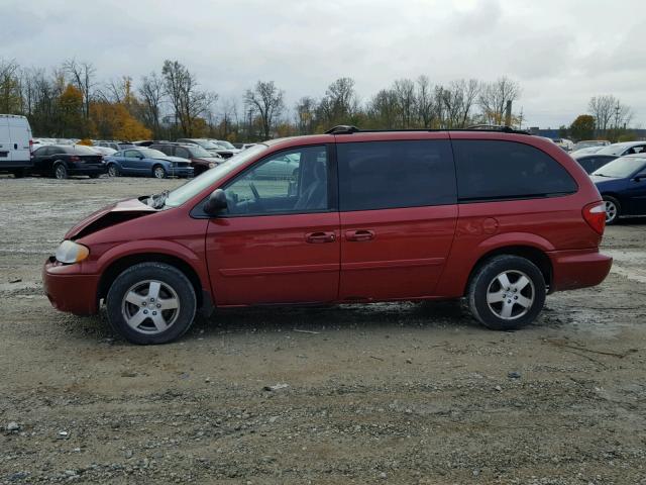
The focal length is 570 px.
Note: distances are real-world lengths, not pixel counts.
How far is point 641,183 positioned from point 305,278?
9887 mm

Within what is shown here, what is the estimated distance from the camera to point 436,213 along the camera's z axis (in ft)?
16.3

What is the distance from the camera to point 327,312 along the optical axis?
5.70 metres

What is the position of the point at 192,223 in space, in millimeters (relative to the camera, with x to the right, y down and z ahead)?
(-1087, -155, 4738)

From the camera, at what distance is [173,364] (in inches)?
173

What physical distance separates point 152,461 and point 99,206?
40.9ft

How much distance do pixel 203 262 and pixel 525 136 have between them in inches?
125

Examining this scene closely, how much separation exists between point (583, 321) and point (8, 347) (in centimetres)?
521

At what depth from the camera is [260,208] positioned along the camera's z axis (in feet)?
15.9

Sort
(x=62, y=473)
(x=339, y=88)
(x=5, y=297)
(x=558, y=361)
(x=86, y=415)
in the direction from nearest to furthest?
(x=62, y=473) < (x=86, y=415) < (x=558, y=361) < (x=5, y=297) < (x=339, y=88)

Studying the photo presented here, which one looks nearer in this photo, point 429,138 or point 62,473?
point 62,473

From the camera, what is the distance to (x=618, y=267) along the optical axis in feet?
26.1

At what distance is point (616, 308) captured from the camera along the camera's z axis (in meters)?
5.98

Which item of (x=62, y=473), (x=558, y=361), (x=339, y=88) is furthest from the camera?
(x=339, y=88)

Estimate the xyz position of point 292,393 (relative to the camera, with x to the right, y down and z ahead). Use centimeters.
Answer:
(-21, 104, 391)

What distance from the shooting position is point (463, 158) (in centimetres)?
515

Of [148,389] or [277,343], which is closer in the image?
[148,389]

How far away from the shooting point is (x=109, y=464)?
10.1 feet

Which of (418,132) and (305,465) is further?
(418,132)

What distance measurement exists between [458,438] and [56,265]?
3.56 m

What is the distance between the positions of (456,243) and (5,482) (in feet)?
12.1

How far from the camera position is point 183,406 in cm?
372

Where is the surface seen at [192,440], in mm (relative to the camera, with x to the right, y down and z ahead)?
(-761, 1149, 3316)
